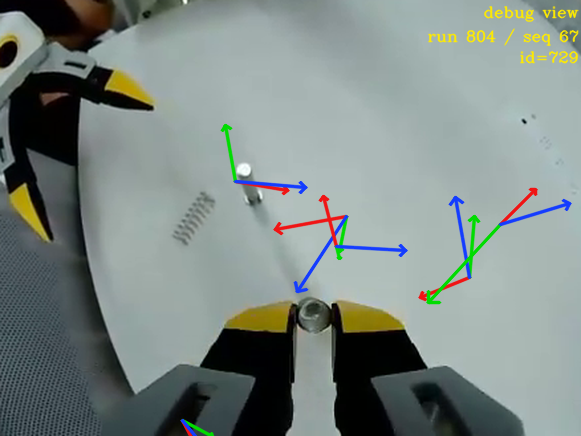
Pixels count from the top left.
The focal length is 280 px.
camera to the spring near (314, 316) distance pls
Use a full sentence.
From where the picture was taken, the spring near (314, 316) is about 11.8 centimetres away.
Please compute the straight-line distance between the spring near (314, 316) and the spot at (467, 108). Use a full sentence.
Measured point to point, the spring near (314, 316) and the spot at (467, 108) are 33.7 centimetres apart.
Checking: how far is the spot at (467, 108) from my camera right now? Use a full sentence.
The depth at the spot at (467, 108) is 29.5 centimetres.
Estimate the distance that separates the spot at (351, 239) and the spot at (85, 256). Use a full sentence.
The distance separating the spot at (351, 239) and the spot at (85, 256) is roughly 28.8 centimetres.
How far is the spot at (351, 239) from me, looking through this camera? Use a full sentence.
Measured from the camera, the spot at (351, 239) is 24.7 centimetres away.
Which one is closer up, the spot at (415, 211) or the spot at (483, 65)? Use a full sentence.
Of the two, the spot at (415, 211) and the spot at (483, 65), the one nearest the camera is the spot at (415, 211).
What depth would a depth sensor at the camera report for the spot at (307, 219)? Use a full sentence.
The z-distance from the camera to the spot at (307, 219) is 25.4 centimetres.
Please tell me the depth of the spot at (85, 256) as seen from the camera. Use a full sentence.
The image puts the spot at (85, 256) at a depth of 25.7 centimetres.
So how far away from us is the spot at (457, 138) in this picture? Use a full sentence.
The spot at (457, 138) has a depth from the camera of 27.9 centimetres.
